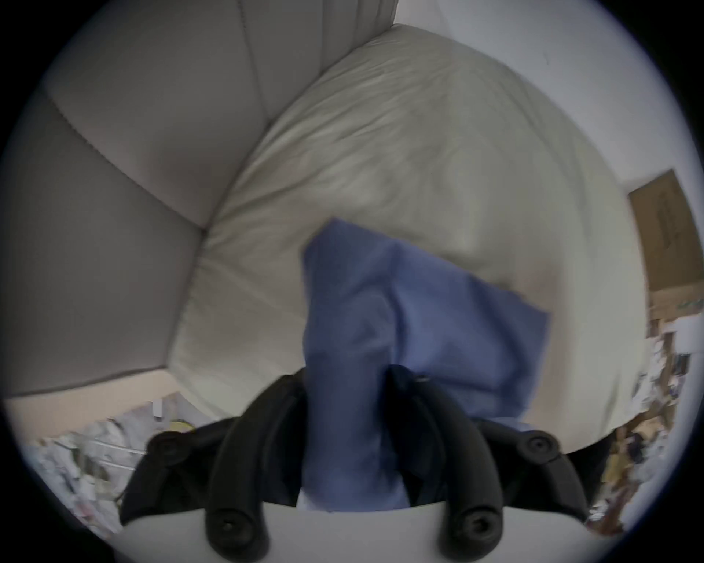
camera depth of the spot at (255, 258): 18 cm.
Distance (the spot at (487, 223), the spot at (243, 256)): 26 cm.
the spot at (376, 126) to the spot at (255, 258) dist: 21 cm.
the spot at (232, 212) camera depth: 18 cm.
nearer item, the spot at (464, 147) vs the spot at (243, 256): The spot at (243, 256).
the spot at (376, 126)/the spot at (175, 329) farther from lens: The spot at (376, 126).
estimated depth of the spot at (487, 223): 20 cm.
